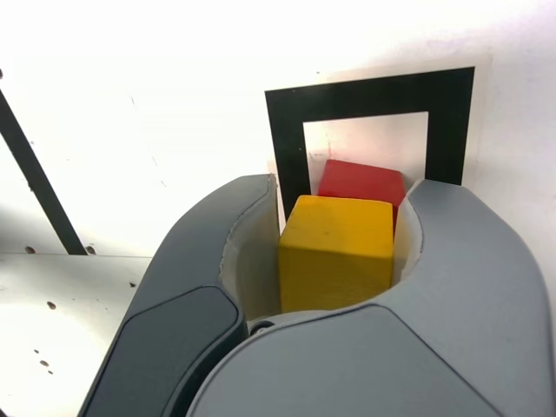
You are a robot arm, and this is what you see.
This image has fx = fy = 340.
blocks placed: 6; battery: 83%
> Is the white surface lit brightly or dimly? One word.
Brightly
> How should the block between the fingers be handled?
Keep a gentle, centred grip on it and lift it straight up so it doesn't knock the block beside it.
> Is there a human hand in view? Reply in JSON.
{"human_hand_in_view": false}
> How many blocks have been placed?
6 blocks
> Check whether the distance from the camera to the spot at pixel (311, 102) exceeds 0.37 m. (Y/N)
N.
